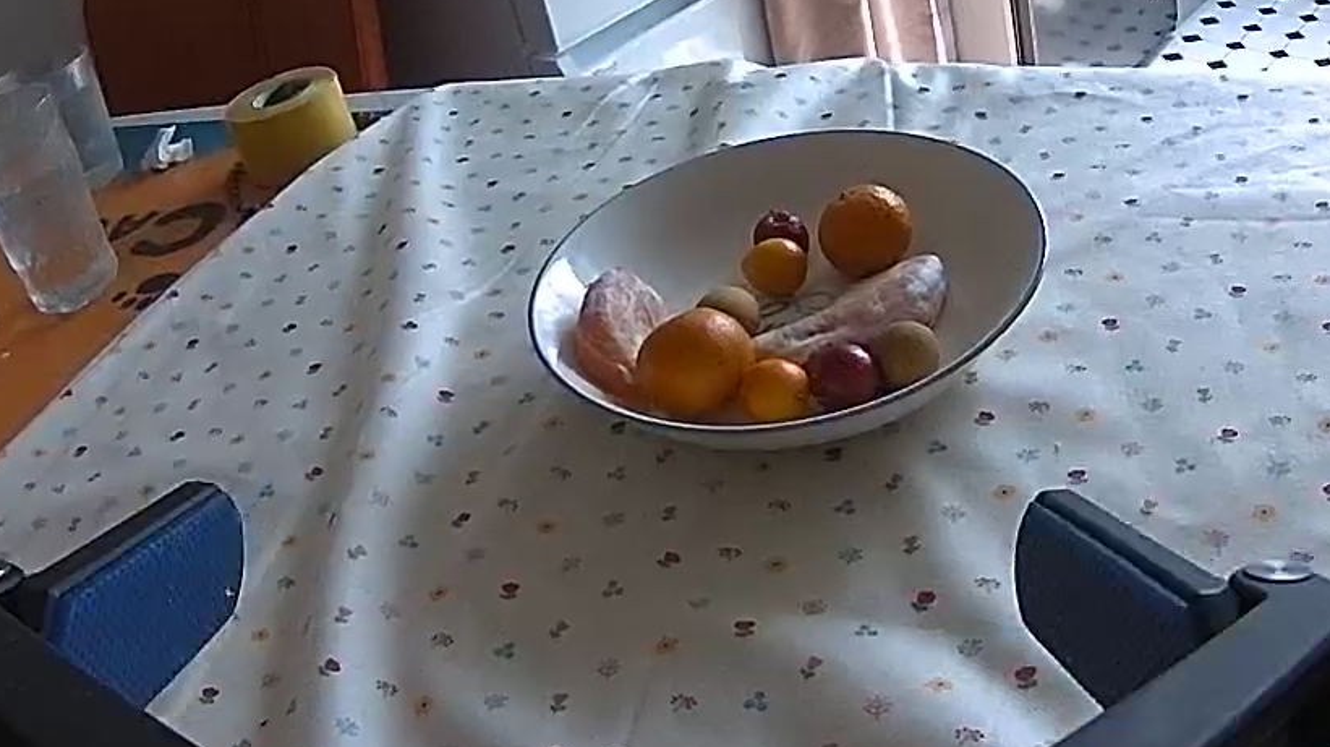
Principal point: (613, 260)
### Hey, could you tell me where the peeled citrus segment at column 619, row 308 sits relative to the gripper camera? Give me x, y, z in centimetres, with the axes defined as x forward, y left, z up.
47.6, 0.1, -4.0

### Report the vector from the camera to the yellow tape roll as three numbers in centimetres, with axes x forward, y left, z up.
75.2, 20.9, 5.6

